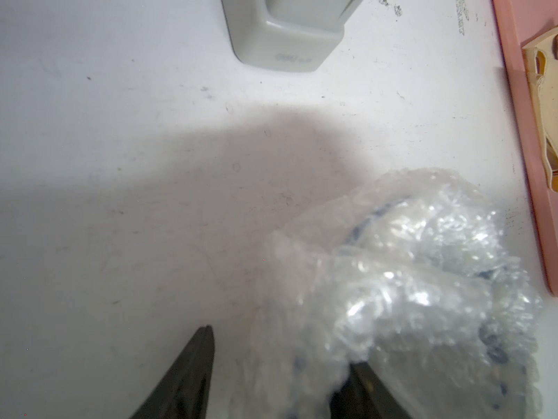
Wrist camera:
the point at 240,227 depth value (inches) ... 4
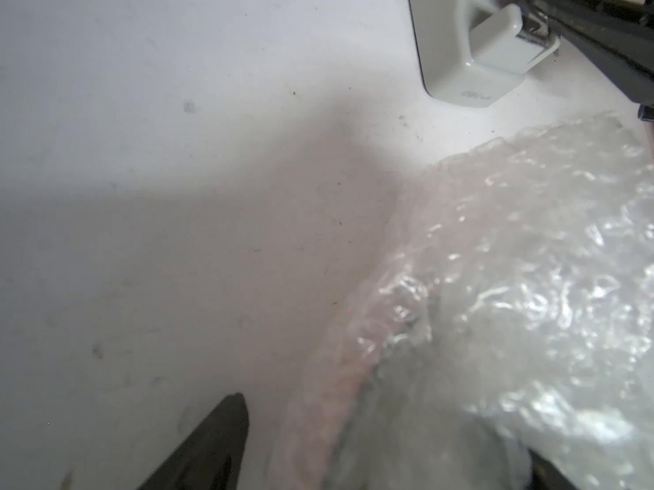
the point at 201,191 depth value (inches) ... 4
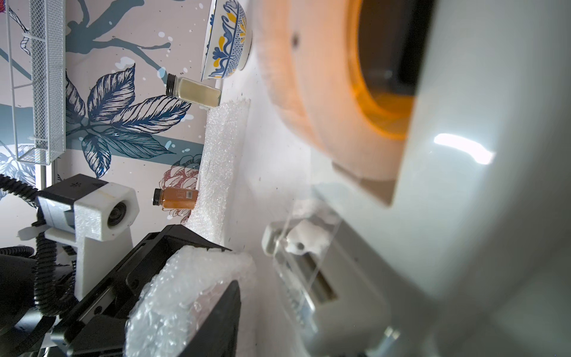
the point at 55,89 depth value (inches) ... 18
